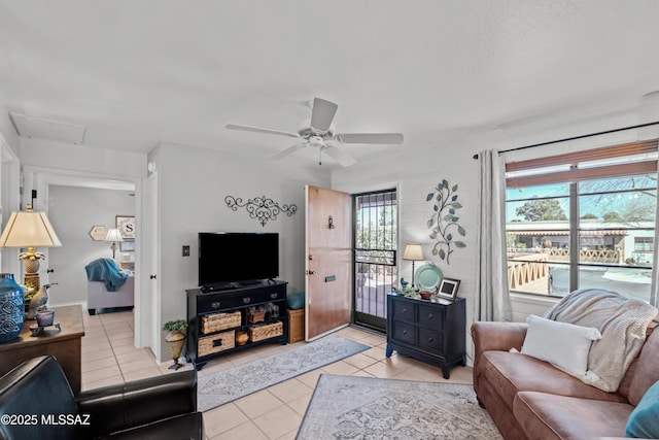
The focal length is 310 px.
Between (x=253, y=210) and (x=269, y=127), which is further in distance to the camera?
(x=253, y=210)

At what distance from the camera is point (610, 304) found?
7.16 feet

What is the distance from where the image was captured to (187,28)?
60.6 inches

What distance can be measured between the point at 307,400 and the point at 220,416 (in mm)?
695

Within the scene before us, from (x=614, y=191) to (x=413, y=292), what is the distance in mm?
1939

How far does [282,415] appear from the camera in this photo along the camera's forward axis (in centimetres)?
245

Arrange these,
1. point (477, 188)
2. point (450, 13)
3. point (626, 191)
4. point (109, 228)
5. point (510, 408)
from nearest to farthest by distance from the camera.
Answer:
point (450, 13) → point (510, 408) → point (626, 191) → point (477, 188) → point (109, 228)

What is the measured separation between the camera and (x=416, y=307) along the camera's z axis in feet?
10.7

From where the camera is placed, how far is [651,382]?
169cm

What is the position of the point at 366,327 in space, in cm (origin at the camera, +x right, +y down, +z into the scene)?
(54, 157, 459)

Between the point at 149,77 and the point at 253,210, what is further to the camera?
the point at 253,210

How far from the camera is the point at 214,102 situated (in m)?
2.40

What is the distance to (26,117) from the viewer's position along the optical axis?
2.63 m

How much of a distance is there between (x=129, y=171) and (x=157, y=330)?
6.22 ft

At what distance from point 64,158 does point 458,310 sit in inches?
176

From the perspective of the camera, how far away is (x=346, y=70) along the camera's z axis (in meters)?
1.93

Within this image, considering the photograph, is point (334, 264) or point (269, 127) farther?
point (334, 264)

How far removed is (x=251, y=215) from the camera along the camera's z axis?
4086 millimetres

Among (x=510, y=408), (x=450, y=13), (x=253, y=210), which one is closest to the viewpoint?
(x=450, y=13)

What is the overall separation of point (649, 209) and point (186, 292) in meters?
4.29

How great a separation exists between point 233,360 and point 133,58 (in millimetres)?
2994

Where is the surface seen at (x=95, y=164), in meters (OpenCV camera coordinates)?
(-2.64, -0.63, 3.53)

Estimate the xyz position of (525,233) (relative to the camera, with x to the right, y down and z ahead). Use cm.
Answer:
(192, 13, 306)
